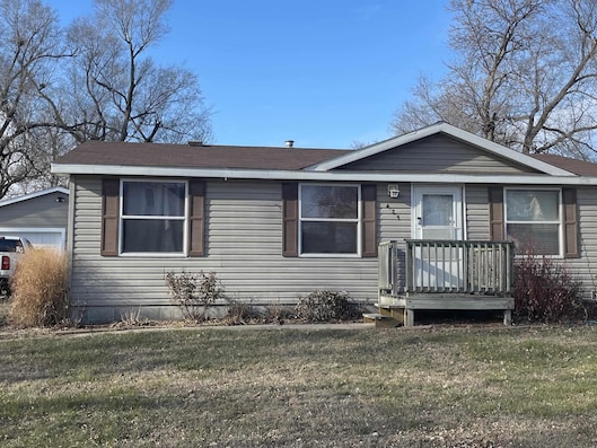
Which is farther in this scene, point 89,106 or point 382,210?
point 89,106

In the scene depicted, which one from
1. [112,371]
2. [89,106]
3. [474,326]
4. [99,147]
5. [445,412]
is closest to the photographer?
[445,412]

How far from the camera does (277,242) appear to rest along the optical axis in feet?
34.1

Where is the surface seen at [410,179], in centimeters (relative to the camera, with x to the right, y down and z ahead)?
(201, -79, 1030)

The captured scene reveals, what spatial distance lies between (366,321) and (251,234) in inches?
100

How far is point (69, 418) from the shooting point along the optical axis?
488 centimetres

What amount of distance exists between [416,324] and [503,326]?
1.35m

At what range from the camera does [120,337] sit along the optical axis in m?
8.37

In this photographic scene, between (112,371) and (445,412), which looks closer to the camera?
(445,412)

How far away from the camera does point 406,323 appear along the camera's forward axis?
908cm

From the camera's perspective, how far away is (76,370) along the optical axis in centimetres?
669

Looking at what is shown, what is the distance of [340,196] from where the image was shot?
34.7 ft

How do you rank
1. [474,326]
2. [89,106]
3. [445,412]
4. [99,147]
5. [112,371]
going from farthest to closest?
1. [89,106]
2. [99,147]
3. [474,326]
4. [112,371]
5. [445,412]

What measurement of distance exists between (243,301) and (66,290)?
2.95 meters

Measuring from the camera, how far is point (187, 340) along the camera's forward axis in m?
8.23

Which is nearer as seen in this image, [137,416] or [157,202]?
[137,416]

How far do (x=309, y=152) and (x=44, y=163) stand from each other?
22.6m

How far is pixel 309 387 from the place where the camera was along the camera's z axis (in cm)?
571

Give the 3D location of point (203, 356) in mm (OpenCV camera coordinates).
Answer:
(-1185, 1654, 7292)

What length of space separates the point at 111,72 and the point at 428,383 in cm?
3193

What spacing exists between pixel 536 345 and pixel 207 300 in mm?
5402

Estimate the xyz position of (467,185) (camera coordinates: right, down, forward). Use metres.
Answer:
(3.14, -0.71, 10.60)

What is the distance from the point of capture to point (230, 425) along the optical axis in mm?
4592
